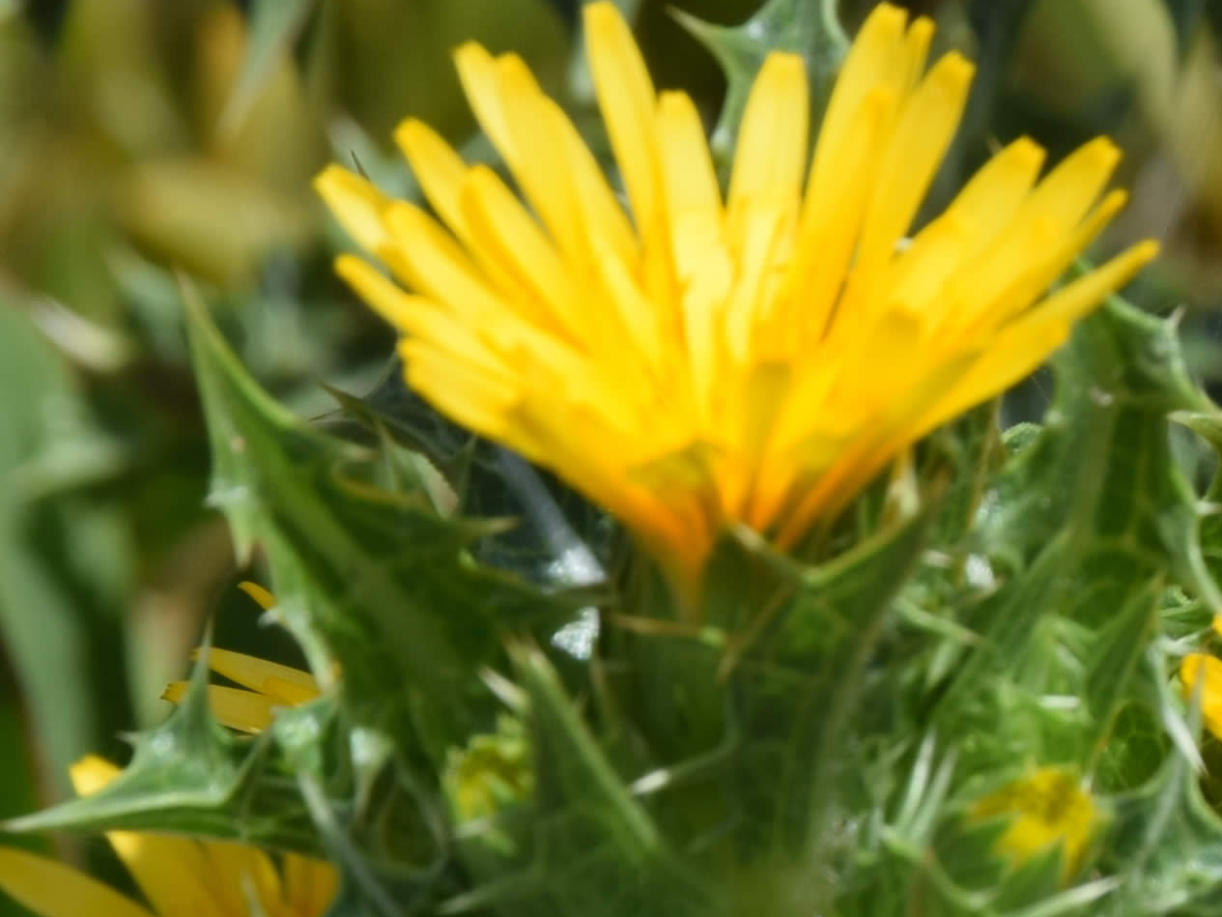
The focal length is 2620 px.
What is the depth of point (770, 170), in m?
0.129
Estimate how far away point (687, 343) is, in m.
0.117
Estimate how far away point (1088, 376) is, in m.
0.122
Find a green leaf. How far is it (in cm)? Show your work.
Pixel: (362, 568)
Edges: (185, 294), (487, 721)
Span in the image = √((487 - 185)² + (721 - 294)²) = 523 px
Physical span ≈ 2.4 cm
Distance = focal length · physical span / span in the image = 2620 · 2.4 / 523 = 12.0 cm
